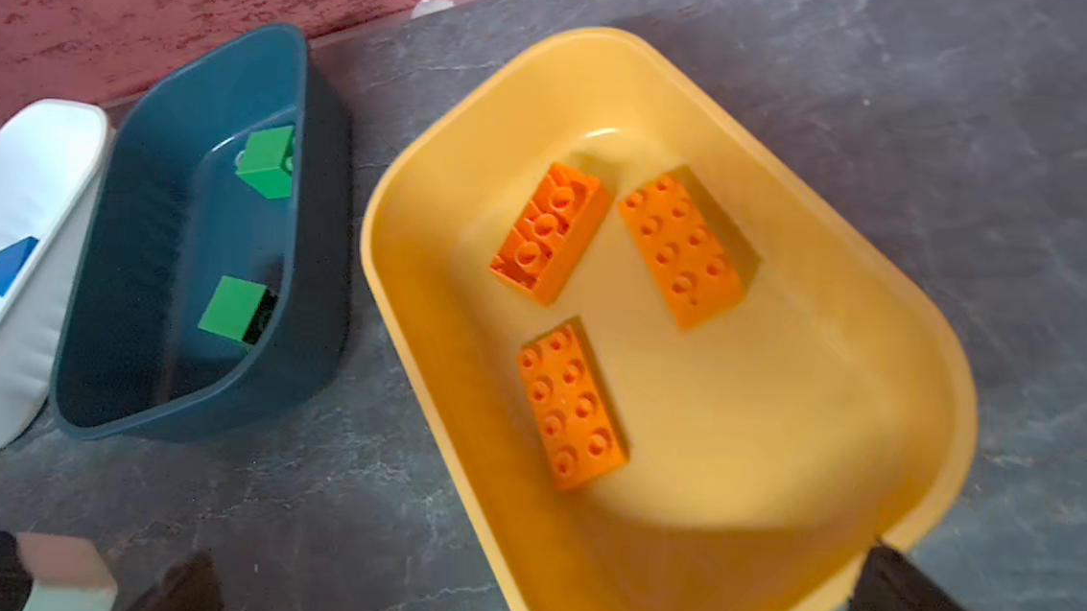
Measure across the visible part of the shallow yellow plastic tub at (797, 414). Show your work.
Physical size ≈ 16.2 cm
Opposite edges: (465, 507), (829, 206)
Apparent size = √((829 − 465)² + (507 − 206)²) = 472 px
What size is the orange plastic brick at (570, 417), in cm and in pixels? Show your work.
Physical size ≈ 6.3 cm
Opposite edges: (541, 337), (593, 478)
Apparent size = √((593 − 541)² + (478 − 337)²) = 150 px
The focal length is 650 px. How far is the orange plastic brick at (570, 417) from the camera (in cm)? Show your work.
Depth = focal length × physical size ÷ apparent size = 650 × 6.3 ÷ 150 = 27.3 cm
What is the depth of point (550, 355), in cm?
30.1
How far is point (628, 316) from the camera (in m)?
0.31
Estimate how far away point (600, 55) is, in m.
0.32
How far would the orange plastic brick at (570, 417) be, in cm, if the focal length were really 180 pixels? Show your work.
Depth = focal length × physical size ÷ apparent size = 180 × 6.3 ÷ 150 = 7.6 cm
